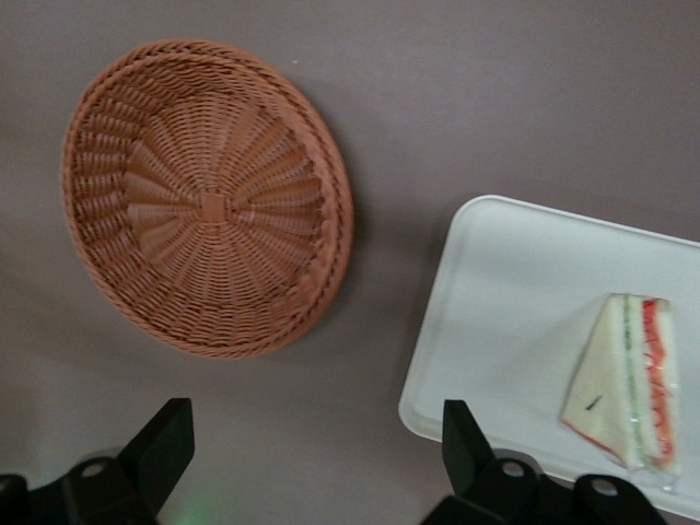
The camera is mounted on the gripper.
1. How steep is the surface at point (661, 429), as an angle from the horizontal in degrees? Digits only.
28
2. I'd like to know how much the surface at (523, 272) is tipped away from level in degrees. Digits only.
0
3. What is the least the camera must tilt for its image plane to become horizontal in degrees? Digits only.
20
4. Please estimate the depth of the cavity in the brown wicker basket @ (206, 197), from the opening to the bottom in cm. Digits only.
4.5
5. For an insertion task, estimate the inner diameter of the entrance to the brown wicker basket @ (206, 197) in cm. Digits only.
27.2
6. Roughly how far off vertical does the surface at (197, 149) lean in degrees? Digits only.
86
